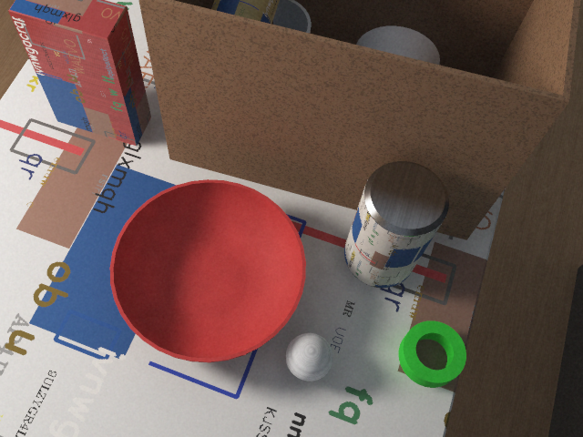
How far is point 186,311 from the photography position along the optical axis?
58.2cm

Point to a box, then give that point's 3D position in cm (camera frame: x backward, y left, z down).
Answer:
[86,64], at (-55.7, 17.6, -13.3)

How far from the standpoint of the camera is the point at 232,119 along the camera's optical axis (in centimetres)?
56.2

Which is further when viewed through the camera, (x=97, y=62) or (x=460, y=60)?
(x=460, y=60)

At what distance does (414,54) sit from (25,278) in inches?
16.40

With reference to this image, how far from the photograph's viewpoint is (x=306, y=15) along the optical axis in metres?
0.613

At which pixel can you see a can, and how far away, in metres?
(394, 223), 0.502 metres

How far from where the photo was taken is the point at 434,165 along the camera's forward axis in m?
0.542

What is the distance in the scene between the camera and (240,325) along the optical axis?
22.73 inches

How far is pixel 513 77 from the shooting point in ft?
2.003

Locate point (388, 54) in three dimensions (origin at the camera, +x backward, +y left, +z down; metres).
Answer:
(-0.448, -0.065, -0.111)

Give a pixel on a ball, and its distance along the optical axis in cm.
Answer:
(309, 357), 53.6 cm

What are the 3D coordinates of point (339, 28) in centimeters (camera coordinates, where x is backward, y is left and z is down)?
(-71.2, -5.1, -20.4)

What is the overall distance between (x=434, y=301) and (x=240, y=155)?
0.222m

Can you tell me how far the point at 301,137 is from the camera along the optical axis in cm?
55.7

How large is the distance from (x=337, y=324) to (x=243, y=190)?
0.147m

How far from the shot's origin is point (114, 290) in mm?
543

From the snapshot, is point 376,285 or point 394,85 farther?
point 376,285

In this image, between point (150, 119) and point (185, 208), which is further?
point (150, 119)

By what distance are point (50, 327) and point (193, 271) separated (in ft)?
0.442
